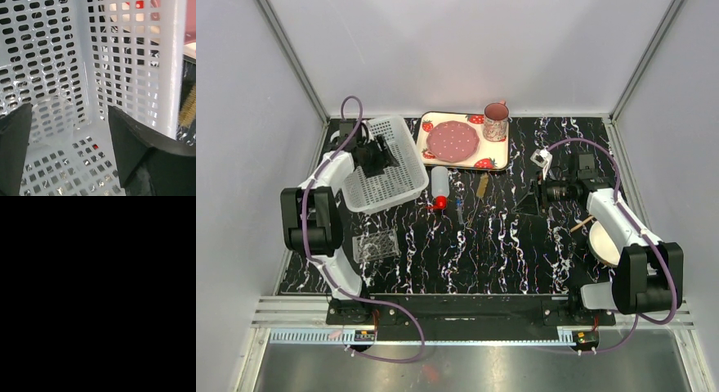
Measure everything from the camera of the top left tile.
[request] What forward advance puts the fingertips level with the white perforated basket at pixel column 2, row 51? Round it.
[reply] 3 inches.
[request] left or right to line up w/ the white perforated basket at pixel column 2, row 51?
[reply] Left.
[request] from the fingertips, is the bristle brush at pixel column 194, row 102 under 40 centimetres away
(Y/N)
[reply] Y.
